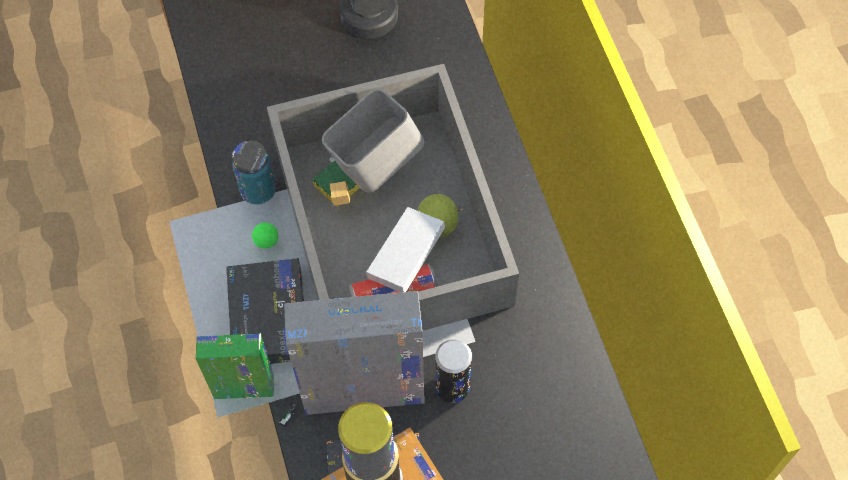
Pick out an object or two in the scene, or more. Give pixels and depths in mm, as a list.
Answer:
- jar (253,172): 1994 mm

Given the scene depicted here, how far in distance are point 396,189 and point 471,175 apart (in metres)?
0.154

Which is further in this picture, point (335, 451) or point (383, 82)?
point (383, 82)

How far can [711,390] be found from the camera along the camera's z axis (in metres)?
2.037

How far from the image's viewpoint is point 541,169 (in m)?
2.769

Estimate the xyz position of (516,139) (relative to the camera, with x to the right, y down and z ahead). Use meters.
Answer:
(0.158, -0.172, 2.142)

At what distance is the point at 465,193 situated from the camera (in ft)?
6.857

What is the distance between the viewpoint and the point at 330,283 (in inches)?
79.40

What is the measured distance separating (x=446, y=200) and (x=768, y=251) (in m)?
1.117

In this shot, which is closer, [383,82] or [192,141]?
[383,82]

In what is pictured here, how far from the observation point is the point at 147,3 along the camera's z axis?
3174mm

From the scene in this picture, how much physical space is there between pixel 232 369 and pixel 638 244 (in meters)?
0.784

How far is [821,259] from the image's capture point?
282.8 cm

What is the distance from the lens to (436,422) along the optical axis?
1.913m

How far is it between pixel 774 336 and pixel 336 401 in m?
1.247

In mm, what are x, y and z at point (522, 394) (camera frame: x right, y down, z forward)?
(152, 238, 1932)

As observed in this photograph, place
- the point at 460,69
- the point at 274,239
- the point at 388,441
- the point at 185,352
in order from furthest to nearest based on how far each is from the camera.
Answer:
the point at 185,352
the point at 460,69
the point at 274,239
the point at 388,441

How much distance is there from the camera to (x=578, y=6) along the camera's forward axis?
2176 mm
